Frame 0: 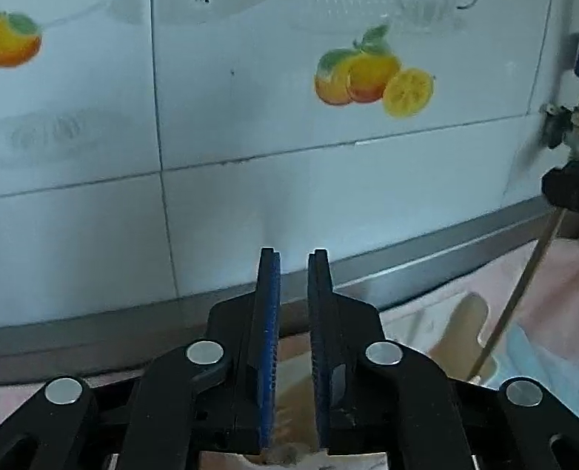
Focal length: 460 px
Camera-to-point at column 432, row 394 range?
7 cm

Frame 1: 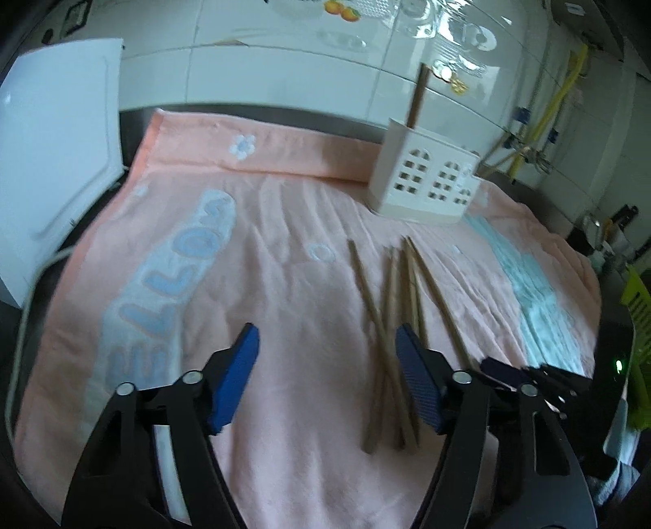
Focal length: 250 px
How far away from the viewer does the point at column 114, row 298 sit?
16 cm

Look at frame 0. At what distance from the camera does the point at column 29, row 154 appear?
23 cm

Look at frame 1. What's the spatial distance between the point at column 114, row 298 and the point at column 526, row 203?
94 cm

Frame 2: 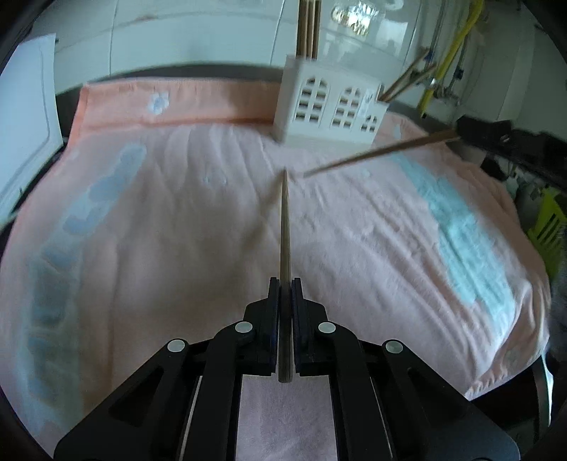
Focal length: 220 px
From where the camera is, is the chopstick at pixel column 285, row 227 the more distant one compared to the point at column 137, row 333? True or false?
true

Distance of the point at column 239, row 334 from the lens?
7 cm

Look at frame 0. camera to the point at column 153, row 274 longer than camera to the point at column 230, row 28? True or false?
true

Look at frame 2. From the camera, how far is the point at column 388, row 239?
22 cm

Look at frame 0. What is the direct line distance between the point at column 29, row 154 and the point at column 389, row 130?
24 cm

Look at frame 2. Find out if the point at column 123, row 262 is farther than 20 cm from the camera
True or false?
false

